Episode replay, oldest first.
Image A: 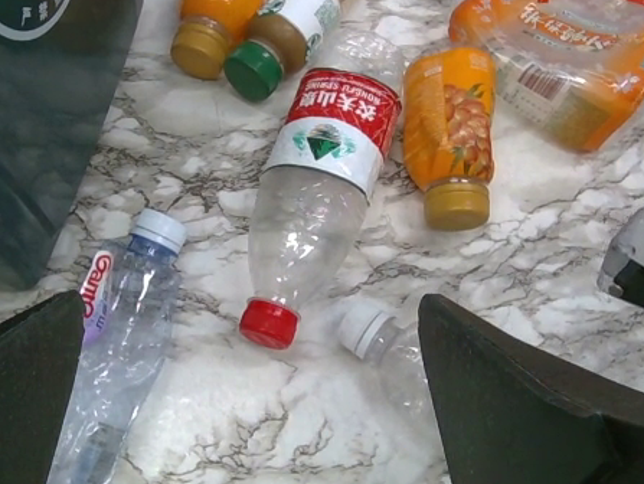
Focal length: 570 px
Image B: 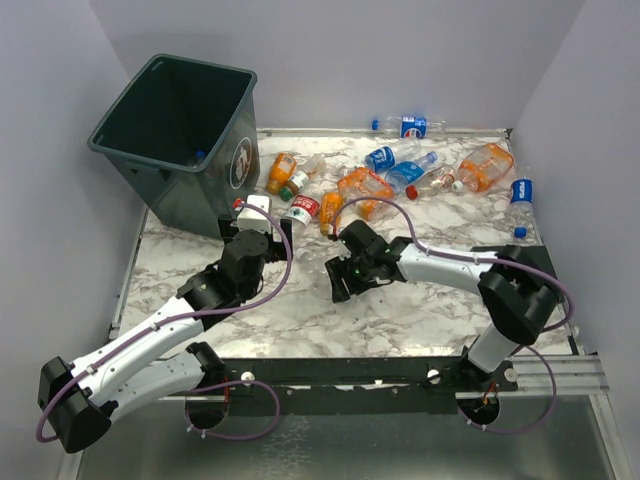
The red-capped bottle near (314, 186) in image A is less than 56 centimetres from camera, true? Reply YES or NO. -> YES
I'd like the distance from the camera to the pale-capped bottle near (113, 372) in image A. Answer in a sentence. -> In camera coordinates, the pale-capped bottle near (113, 372) in image A has a depth of 31.1 centimetres.
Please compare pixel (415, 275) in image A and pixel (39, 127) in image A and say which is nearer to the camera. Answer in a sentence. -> The nearer to the camera, of pixel (415, 275) in image A and pixel (39, 127) in image A, is pixel (39, 127) in image A.
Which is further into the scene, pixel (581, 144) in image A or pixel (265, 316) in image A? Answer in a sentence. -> Between pixel (581, 144) in image A and pixel (265, 316) in image A, the one lying at greater depth is pixel (581, 144) in image A.
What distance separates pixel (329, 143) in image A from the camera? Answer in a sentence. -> The distance from the camera to pixel (329, 143) in image A is 34.6 centimetres.
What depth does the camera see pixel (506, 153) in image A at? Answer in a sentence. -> Along the camera's viewing axis, pixel (506, 153) in image A is 42.0 centimetres out.
